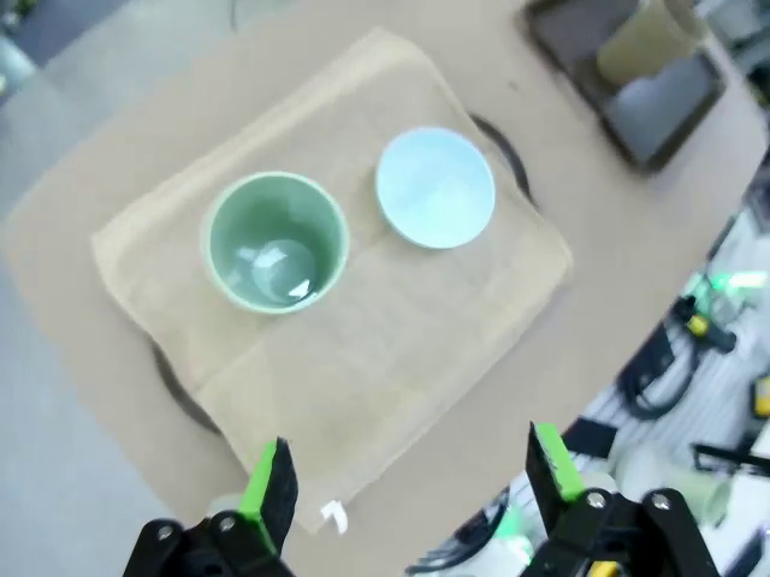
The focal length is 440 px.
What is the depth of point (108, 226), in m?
0.381
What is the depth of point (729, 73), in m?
0.592
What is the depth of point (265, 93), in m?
0.420
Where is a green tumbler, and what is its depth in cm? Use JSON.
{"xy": [277, 243], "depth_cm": 40.8}
